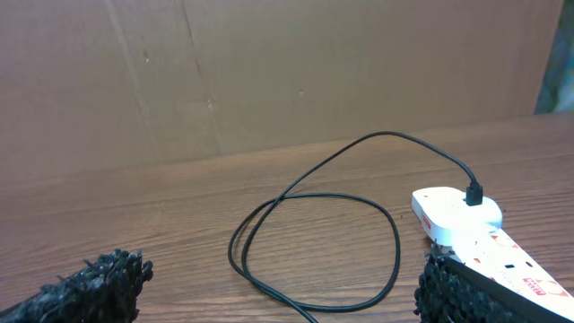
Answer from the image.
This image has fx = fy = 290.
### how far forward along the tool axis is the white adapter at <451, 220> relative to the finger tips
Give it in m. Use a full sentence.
Along where the gripper points, the separation between its tips and the white adapter at <451, 220> is 0.17 m.

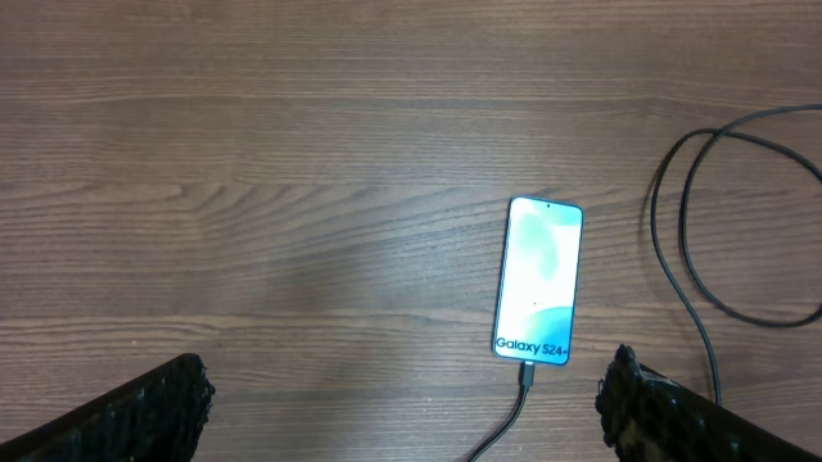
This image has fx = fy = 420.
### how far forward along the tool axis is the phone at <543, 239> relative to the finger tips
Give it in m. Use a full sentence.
Along where the gripper points, the separation between its tips and the phone at <543, 239> is 0.30 m.

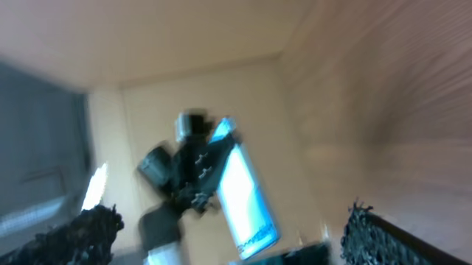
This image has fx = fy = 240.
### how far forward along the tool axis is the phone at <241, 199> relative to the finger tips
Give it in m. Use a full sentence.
Along where the gripper points, the separation between its tips and the phone at <241, 199> is 0.15 m.

